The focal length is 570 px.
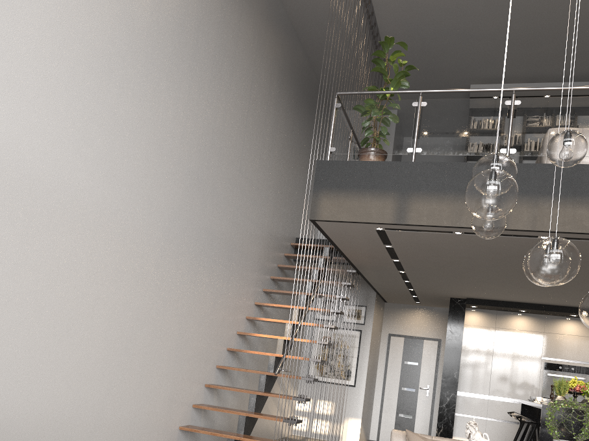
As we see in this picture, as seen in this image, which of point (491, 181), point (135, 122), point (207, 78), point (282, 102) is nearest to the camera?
point (491, 181)

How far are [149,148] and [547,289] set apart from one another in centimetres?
545

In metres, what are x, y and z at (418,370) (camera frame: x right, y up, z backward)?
(2.33, -2.80, -10.39)

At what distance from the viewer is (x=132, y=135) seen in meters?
4.78

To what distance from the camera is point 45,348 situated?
3799 millimetres

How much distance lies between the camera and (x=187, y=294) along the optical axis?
226 inches

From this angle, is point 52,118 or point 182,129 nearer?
point 52,118

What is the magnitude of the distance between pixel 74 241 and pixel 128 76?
1447 millimetres

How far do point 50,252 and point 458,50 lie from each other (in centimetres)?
674

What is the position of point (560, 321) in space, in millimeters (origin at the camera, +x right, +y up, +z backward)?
(4258, -1608, -9019)

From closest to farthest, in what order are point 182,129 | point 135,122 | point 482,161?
point 482,161, point 135,122, point 182,129

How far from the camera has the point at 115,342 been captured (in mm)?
4563

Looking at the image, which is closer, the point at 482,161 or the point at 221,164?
the point at 482,161

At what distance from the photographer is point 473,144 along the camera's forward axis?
5431 mm

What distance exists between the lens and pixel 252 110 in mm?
7225

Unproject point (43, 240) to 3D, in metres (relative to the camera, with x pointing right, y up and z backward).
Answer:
(-1.68, -0.13, -3.80)

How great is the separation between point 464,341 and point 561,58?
4.42 m

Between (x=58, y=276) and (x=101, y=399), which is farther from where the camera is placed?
(x=101, y=399)

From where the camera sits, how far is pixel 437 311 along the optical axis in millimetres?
10625

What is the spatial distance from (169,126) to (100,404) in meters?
2.54

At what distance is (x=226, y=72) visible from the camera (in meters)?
6.48

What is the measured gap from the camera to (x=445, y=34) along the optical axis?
8298 mm

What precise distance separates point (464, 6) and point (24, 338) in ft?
21.6
